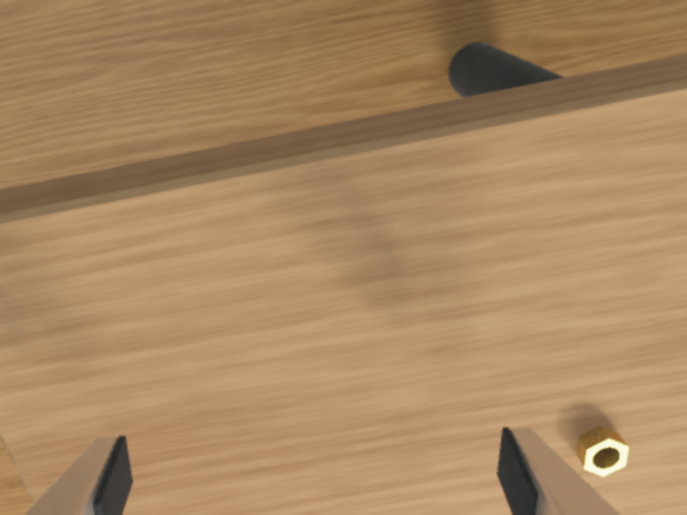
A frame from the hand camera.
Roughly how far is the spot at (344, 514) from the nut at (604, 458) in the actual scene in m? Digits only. 0.086
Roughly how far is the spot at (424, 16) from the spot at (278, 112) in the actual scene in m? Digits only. 0.278
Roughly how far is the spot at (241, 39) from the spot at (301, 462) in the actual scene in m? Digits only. 0.946
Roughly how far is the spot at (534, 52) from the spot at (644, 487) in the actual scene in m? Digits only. 0.988
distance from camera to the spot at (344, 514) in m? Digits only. 0.220
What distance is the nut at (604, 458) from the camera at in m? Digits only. 0.216
